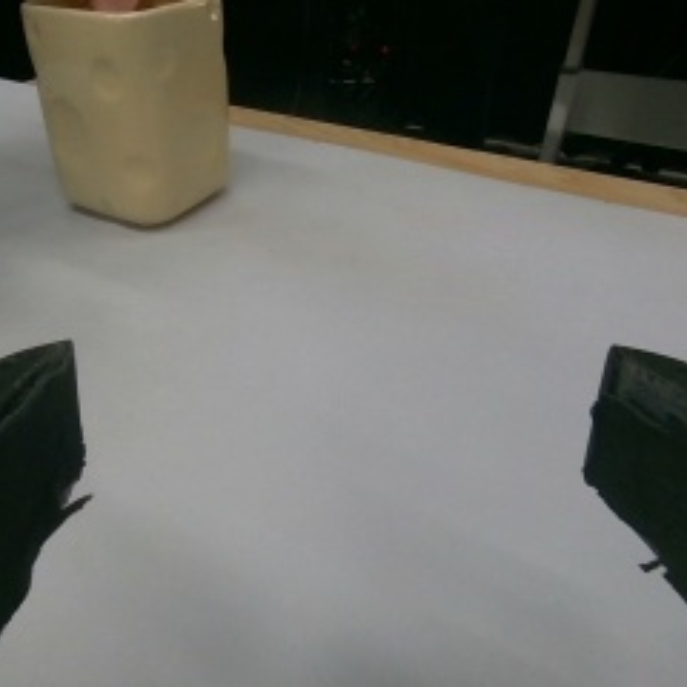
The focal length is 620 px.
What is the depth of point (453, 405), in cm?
23.4
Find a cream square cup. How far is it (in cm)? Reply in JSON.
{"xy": [130, 64], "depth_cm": 29.2}
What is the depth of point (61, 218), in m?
0.363
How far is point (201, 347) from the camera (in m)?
0.264
